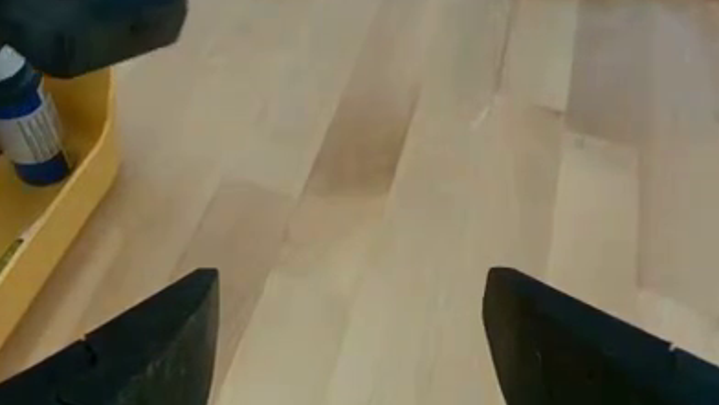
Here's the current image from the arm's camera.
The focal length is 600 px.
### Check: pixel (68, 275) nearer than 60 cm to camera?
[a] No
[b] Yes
[b] Yes

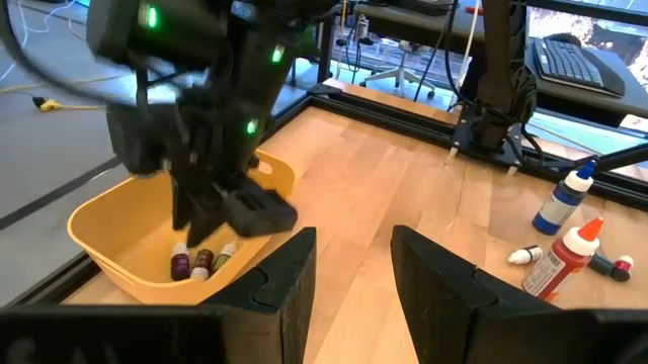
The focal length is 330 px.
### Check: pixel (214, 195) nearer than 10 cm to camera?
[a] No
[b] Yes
[a] No

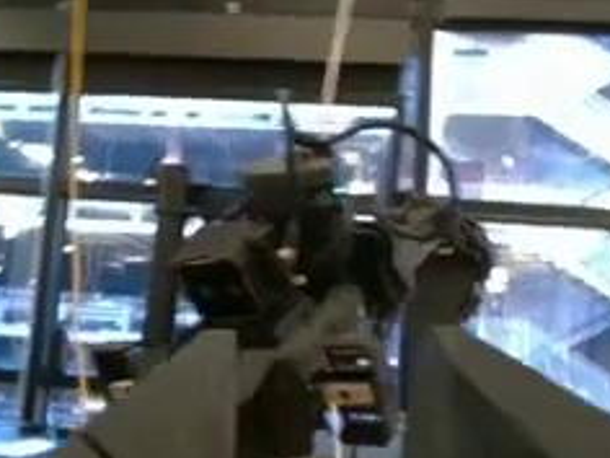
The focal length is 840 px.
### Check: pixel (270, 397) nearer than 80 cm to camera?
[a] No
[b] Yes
[b] Yes

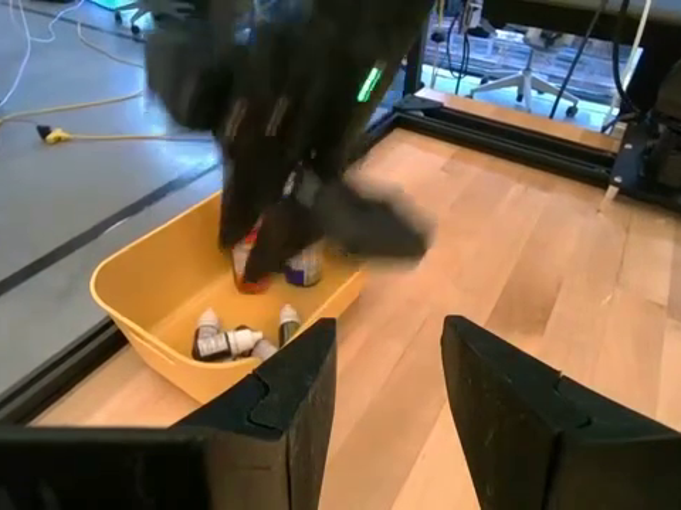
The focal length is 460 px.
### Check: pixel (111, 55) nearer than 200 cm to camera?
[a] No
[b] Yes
[a] No

